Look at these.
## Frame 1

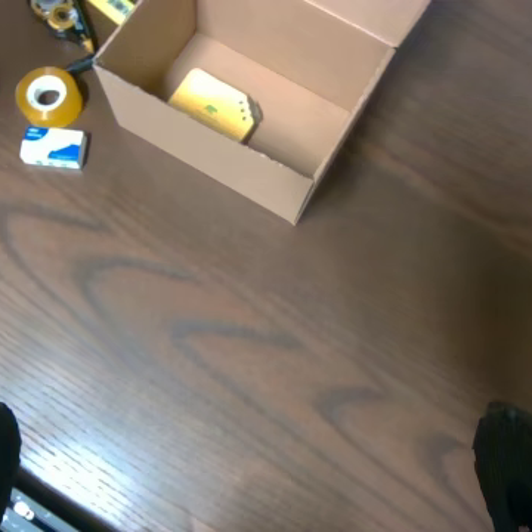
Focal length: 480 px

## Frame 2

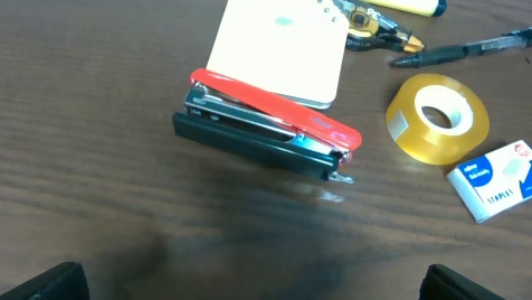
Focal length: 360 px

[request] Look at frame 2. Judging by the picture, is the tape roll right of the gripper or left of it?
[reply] right
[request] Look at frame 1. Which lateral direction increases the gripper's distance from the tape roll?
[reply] right
